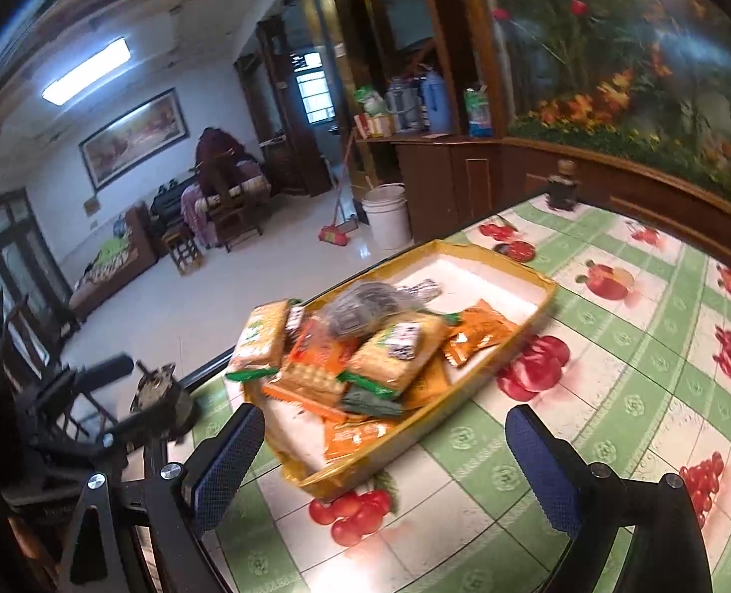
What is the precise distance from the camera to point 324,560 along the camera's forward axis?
154mm

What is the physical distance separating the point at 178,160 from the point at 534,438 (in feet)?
17.572

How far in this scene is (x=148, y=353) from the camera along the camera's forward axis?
6.101ft

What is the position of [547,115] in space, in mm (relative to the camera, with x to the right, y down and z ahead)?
(753, -795, 969)

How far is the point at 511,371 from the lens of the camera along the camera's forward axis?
0.814ft

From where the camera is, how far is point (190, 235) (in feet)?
10.290

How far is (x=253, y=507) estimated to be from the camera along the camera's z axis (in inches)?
7.78

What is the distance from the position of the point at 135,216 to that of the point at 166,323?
96.76 inches

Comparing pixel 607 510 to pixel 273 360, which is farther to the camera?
pixel 273 360

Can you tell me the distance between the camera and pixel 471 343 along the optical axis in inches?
10.41

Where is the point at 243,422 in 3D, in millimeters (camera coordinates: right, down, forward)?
(-43, 43, 95)

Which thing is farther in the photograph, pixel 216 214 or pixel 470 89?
pixel 216 214

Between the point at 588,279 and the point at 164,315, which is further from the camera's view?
the point at 164,315

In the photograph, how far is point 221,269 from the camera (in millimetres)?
2656

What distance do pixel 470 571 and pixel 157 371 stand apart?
0.356m

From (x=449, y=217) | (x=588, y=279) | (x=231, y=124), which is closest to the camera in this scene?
(x=588, y=279)

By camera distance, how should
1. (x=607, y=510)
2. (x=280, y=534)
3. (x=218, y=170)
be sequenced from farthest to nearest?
1. (x=218, y=170)
2. (x=280, y=534)
3. (x=607, y=510)

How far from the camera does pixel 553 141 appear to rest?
0.991 m

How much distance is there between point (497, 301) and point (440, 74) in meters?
1.517

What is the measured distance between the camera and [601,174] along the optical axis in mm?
846

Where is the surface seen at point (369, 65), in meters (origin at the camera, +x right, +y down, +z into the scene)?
(-0.001, -1.598, 1.669)

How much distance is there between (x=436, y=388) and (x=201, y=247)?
148.52 inches

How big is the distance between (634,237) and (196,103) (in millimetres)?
5436
